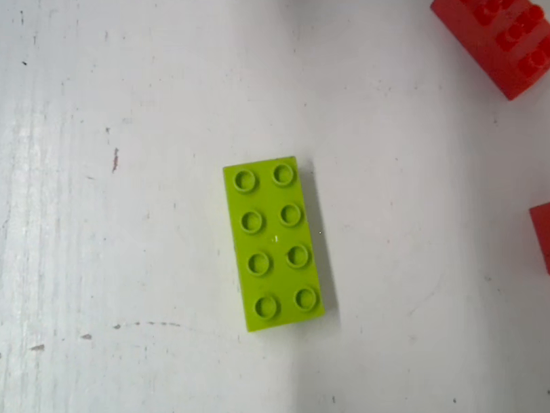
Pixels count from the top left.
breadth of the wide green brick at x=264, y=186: 3 centimeters
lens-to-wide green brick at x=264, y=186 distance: 19 centimeters
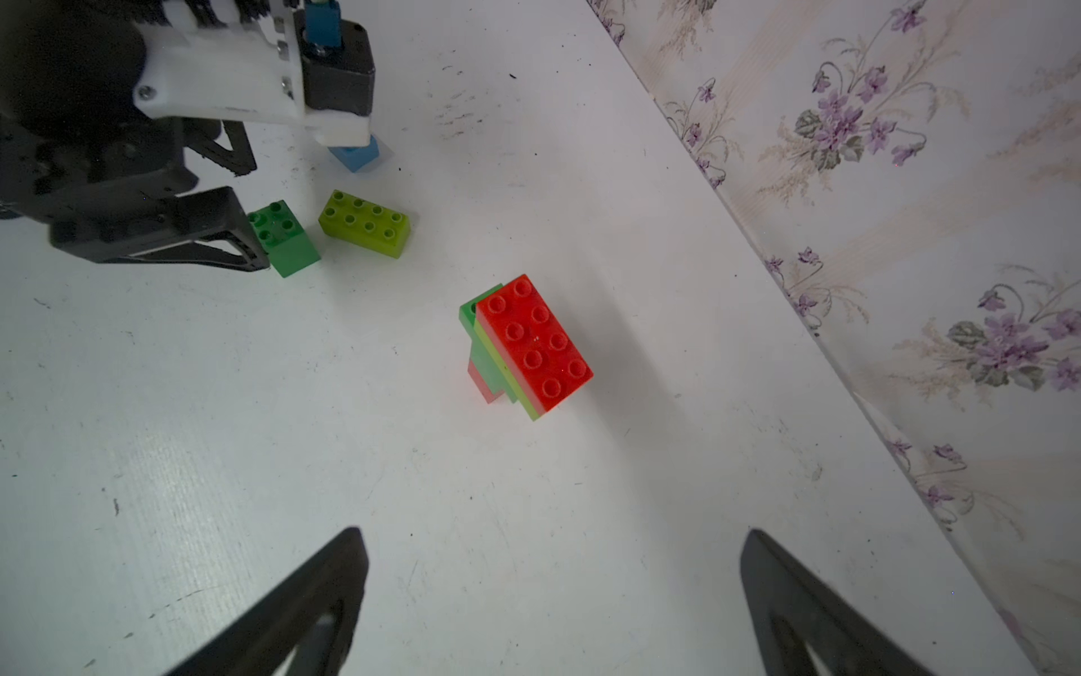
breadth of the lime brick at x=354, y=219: 4 centimeters
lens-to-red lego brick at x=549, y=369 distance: 20 centimeters
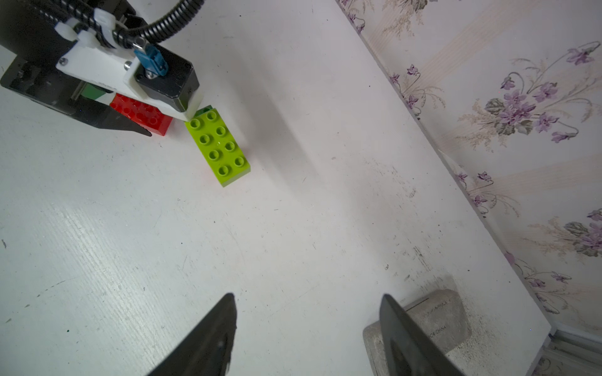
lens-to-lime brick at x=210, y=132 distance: 21 centimeters
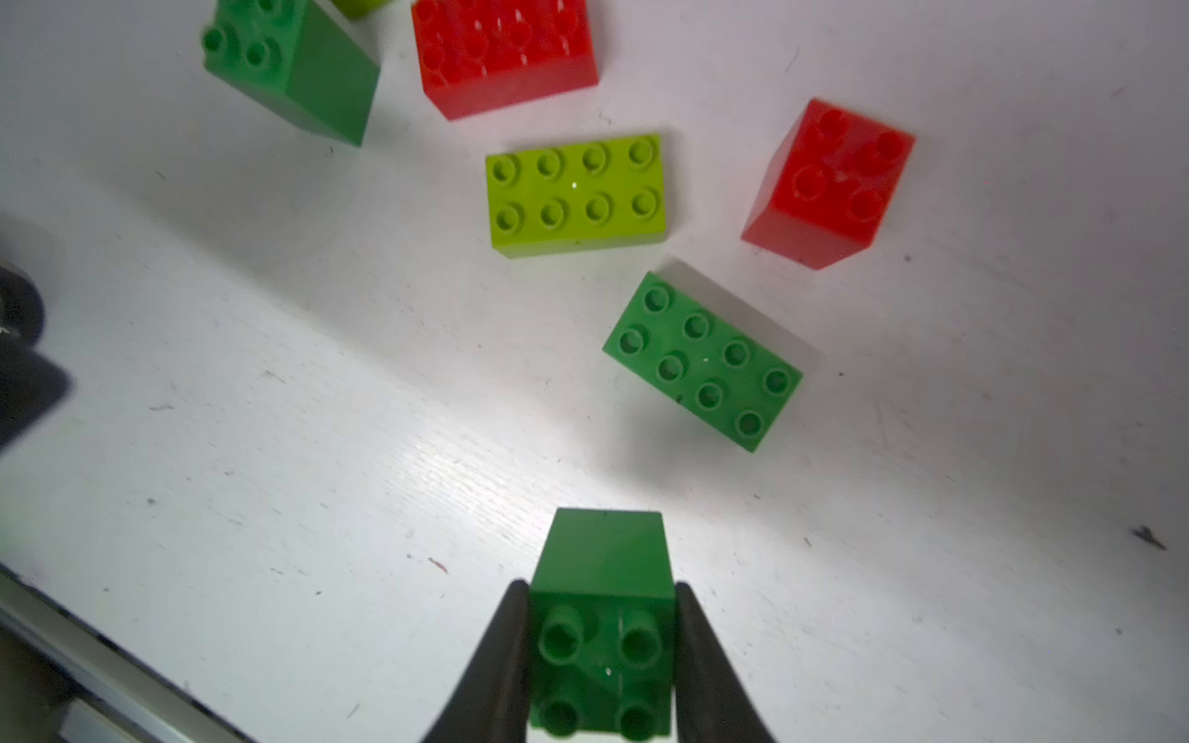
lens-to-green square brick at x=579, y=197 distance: 15 centimeters
